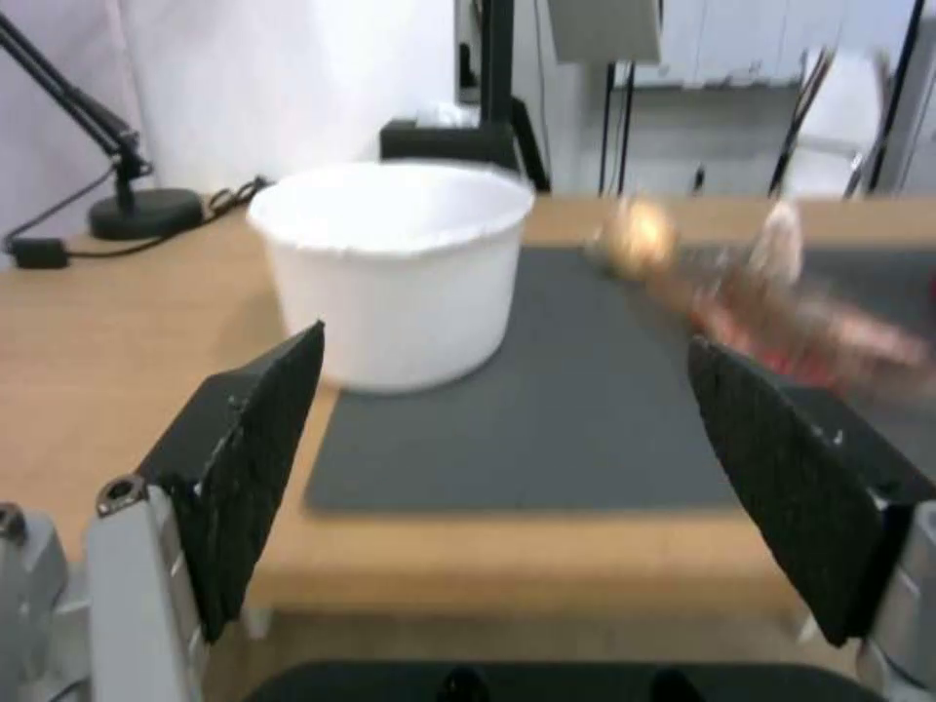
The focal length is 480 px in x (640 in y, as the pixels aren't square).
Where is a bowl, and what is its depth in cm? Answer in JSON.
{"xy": [390, 262], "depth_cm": 30.5}
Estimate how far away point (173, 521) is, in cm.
7.4
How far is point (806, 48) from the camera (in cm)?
274.2
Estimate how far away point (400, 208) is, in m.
0.498
